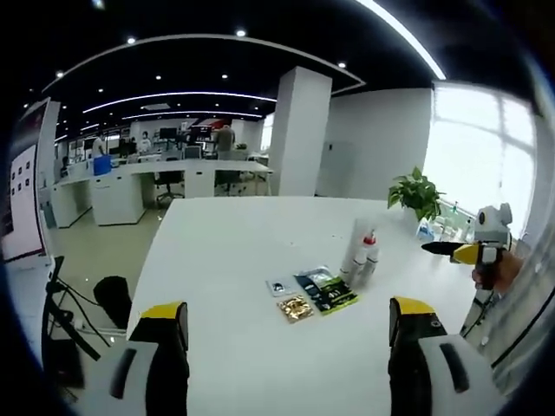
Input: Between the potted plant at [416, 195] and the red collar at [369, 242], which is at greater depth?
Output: the potted plant
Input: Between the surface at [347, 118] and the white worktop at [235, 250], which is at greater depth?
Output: the surface at [347, 118]
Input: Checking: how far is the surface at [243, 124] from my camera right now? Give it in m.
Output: 5.219 meters
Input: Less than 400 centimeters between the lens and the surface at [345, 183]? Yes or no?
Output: yes
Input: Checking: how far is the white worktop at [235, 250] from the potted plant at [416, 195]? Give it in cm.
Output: 98.8 centimeters
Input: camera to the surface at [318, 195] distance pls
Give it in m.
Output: 3.932 meters
